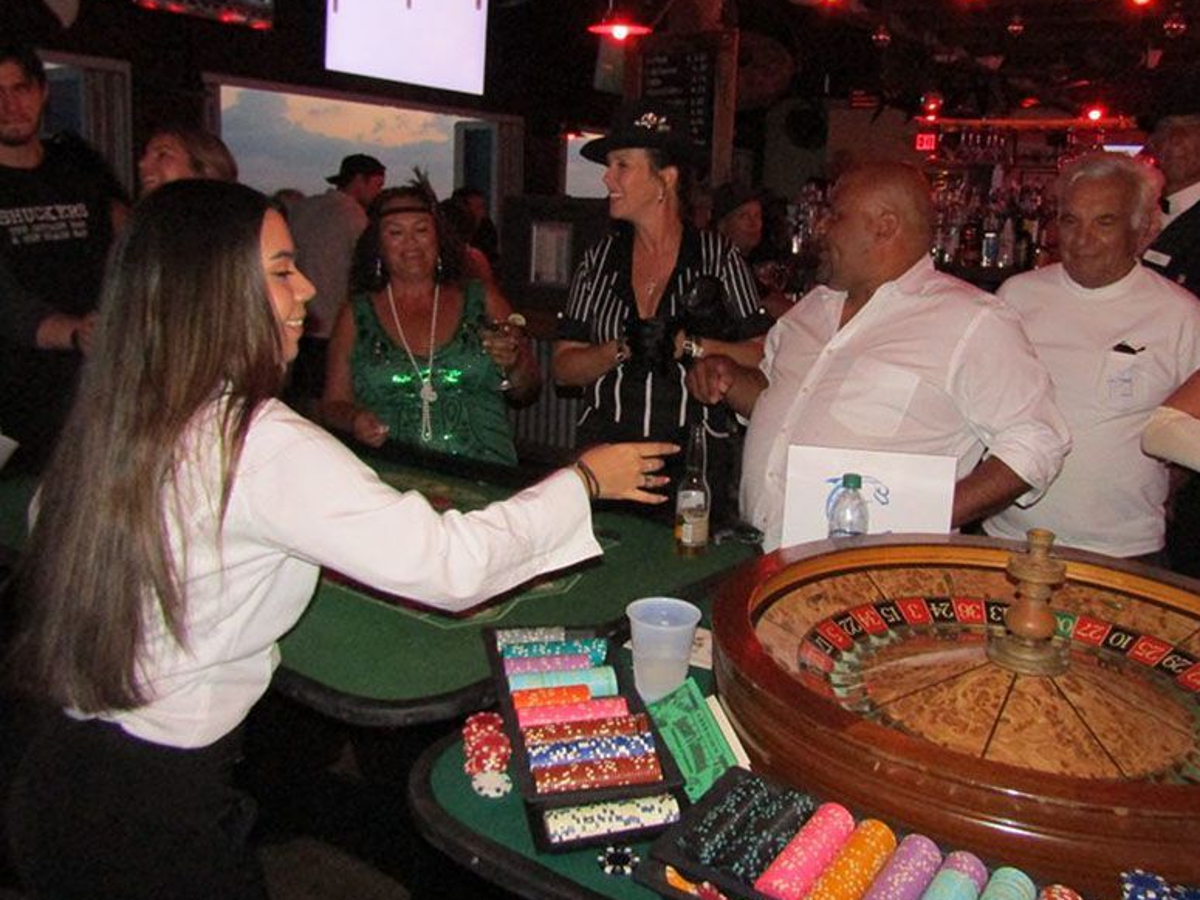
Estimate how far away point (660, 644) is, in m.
1.343
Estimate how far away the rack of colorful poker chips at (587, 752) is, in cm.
115.7
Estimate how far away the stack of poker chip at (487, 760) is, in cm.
118.3
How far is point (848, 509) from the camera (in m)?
1.636
